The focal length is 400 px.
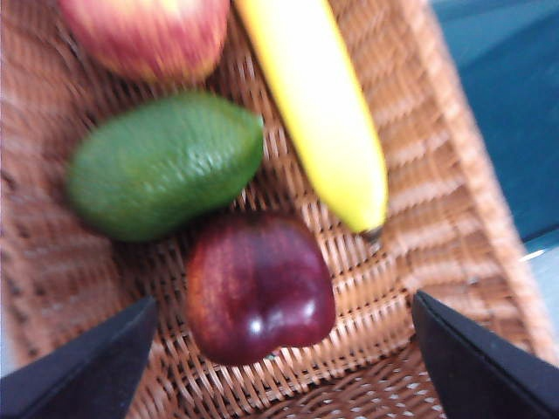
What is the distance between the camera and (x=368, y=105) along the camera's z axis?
7.94 inches

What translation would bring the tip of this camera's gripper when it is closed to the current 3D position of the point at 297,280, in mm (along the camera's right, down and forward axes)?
(3, -3, 24)

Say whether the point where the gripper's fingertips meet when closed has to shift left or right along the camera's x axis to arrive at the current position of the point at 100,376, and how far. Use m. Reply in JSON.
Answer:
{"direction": "left", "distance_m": 0.044}

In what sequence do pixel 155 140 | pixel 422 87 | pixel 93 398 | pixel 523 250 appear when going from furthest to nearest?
pixel 523 250 → pixel 422 87 → pixel 155 140 → pixel 93 398

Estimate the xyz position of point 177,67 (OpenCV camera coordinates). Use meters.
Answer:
(-0.044, -0.058, 0.162)

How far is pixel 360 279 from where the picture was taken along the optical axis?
0.691ft

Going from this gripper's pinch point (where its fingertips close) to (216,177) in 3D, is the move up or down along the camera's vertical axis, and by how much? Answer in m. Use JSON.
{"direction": "up", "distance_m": 0.043}

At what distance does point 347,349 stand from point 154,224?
11.7 centimetres

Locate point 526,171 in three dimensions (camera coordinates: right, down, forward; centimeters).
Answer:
(14.2, -2.3, 23.5)

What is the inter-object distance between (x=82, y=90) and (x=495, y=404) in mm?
204

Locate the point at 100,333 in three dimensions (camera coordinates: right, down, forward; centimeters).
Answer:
(-4.5, 3.0, 9.7)

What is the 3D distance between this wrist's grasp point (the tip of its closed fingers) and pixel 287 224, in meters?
0.044

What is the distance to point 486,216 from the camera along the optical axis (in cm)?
16.7

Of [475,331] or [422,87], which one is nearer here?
[475,331]

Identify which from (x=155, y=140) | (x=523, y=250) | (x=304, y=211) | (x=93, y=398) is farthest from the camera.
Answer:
(x=523, y=250)

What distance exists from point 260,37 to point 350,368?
0.553 ft

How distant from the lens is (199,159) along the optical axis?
155mm

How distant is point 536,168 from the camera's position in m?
0.237

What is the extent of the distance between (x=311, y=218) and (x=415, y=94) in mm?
78

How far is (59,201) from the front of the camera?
16.5 centimetres

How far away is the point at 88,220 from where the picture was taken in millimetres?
159

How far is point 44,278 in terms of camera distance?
5.78 inches

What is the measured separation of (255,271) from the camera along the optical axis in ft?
0.475

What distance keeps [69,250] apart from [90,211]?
23mm

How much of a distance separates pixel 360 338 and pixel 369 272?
34 millimetres

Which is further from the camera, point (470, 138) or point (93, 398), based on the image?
point (470, 138)

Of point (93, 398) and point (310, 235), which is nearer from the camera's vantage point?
point (93, 398)
